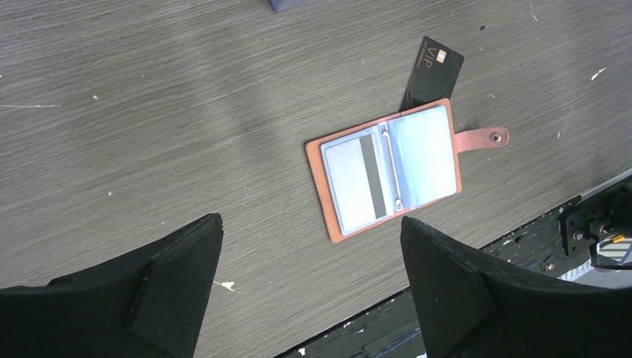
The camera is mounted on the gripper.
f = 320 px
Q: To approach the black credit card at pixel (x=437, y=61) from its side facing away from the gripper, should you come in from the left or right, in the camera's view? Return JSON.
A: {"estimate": "right"}
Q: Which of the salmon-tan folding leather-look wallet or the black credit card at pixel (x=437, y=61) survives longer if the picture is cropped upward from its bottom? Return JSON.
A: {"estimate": "the black credit card"}
